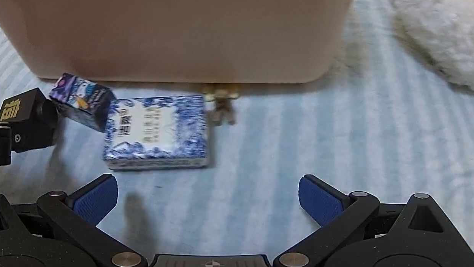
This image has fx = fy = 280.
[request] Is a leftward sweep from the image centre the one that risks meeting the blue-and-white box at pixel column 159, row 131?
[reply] yes
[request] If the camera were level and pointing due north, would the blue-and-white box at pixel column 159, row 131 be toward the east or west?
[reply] west
